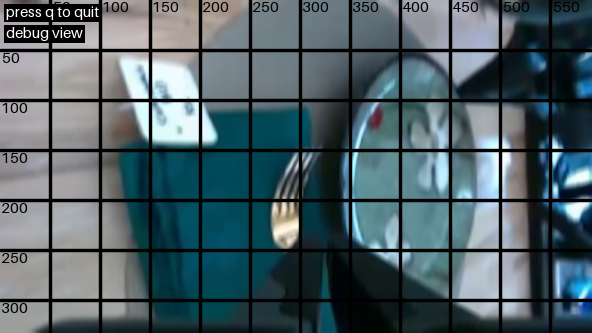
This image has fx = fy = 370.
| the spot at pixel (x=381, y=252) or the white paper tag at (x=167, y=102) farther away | the spot at pixel (x=381, y=252) |
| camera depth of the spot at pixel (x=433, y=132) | 13.7 inches |
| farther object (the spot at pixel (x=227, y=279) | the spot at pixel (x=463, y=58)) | the spot at pixel (x=463, y=58) |
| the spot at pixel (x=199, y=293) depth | 7.6 inches |
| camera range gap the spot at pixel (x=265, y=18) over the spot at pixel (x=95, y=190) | 2.7 inches |
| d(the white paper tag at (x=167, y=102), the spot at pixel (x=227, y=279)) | 3.9 inches |
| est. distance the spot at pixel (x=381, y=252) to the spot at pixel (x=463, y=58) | 10.4 inches |
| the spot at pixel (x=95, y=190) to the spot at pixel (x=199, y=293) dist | 2.9 inches |
